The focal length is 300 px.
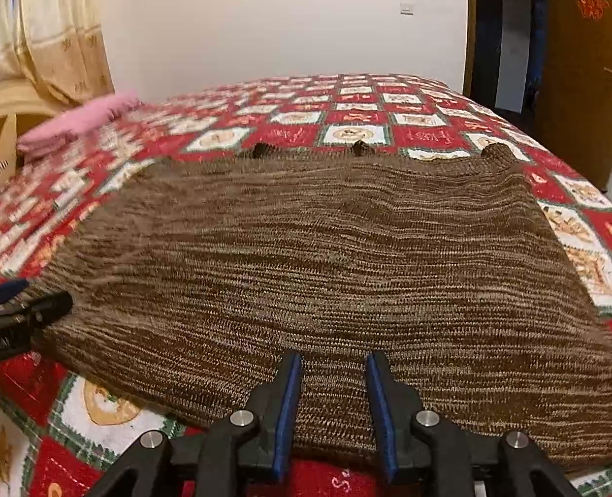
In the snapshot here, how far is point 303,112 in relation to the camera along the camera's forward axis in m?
0.49

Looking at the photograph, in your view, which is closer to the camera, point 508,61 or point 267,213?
point 267,213

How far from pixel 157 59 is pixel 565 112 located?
299.6cm

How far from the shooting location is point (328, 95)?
2.090ft

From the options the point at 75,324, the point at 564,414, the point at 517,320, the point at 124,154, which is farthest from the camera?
the point at 124,154

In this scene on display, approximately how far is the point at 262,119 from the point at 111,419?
0.47 metres

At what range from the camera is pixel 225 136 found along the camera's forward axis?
419 millimetres

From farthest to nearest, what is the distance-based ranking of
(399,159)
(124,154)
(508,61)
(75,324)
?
(508,61) → (124,154) → (399,159) → (75,324)

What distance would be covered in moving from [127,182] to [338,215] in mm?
259

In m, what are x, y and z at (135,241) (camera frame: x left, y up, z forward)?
(0.124, 0.008, 0.196)

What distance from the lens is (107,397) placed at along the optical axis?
0.377 feet

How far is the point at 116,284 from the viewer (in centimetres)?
16.5

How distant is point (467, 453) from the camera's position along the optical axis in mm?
52

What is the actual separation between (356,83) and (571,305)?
82.4 cm

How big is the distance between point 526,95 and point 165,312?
14.686 ft

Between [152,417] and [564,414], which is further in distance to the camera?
[152,417]

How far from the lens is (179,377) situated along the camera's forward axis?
0.12m

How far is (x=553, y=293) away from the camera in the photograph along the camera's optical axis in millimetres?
111

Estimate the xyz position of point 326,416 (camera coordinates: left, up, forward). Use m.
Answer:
(-0.007, -0.061, 0.098)

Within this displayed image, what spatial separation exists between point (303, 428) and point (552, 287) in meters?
0.14

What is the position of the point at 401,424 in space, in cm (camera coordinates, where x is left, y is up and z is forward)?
(-2.5, -4.7, 6.9)

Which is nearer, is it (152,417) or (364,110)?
(152,417)

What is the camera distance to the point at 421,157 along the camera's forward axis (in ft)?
0.98
